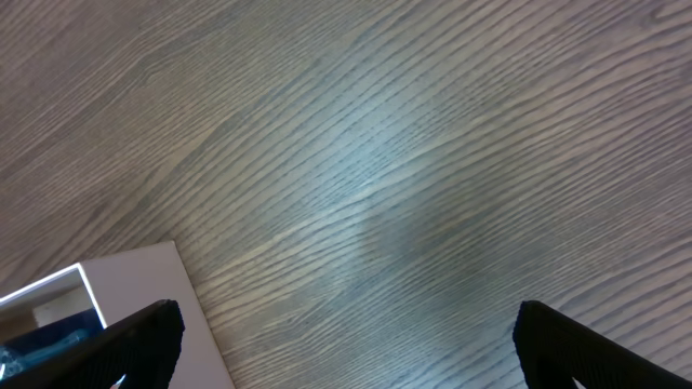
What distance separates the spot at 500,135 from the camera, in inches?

about 11.7 inches

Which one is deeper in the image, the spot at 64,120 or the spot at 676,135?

the spot at 64,120

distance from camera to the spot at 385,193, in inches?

about 12.3 inches

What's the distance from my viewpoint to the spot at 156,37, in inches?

about 13.7 inches

